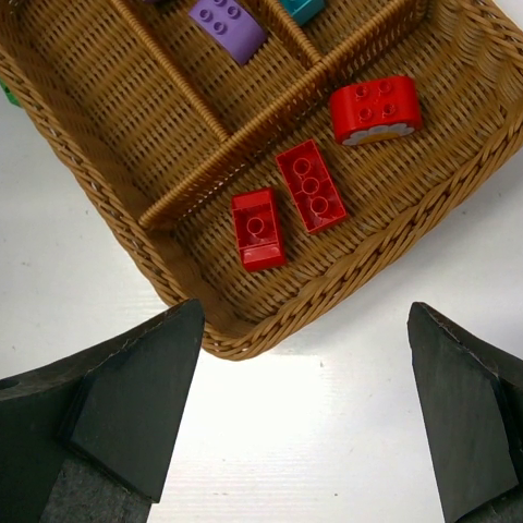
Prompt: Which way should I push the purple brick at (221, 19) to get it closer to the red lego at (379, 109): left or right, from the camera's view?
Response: right

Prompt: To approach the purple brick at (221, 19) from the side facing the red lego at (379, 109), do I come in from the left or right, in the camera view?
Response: right

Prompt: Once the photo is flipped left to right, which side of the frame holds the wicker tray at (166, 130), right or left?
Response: right

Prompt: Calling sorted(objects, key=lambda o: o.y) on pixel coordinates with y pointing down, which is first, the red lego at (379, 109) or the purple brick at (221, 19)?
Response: the purple brick

